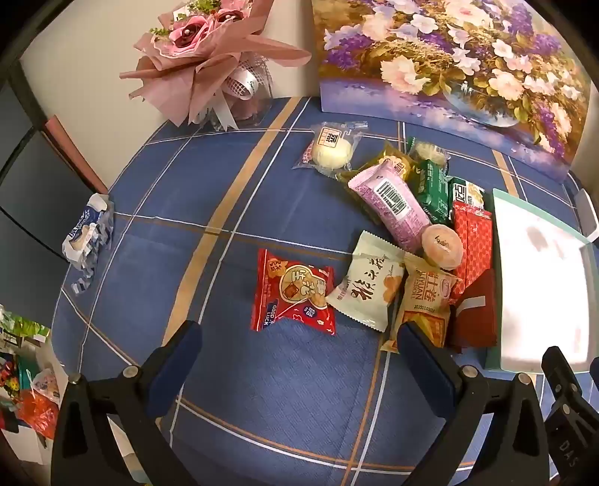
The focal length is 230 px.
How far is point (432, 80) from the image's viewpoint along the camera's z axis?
0.254 metres

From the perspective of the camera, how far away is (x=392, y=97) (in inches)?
12.31

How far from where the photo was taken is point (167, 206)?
0.332 m

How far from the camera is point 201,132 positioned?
1.410 ft

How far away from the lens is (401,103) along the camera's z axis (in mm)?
316

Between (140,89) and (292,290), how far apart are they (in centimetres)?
38.0

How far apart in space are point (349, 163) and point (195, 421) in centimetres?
36.4

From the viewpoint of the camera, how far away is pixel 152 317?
244mm

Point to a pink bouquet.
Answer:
[203, 49]

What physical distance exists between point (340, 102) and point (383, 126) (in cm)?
9.4

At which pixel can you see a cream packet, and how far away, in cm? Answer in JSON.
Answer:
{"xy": [369, 288], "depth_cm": 20.4}

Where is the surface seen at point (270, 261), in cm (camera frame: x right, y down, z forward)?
(-2.5, 0.4, 20.3)

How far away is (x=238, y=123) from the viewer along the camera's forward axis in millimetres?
399

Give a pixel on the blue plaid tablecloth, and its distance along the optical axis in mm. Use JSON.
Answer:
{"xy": [232, 373], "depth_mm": 203}

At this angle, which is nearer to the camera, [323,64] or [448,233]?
[448,233]

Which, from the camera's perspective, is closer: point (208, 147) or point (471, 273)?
point (471, 273)

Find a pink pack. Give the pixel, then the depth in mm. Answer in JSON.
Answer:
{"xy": [389, 204], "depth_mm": 204}

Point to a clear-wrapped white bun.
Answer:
(332,150)

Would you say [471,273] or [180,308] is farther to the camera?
[180,308]

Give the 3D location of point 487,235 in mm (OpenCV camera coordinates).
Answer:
(219, -24, 198)

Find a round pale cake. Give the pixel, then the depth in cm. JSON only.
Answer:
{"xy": [442, 246], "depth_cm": 19.3}

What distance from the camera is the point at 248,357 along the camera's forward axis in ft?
0.686

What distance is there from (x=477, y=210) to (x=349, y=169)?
0.570 ft
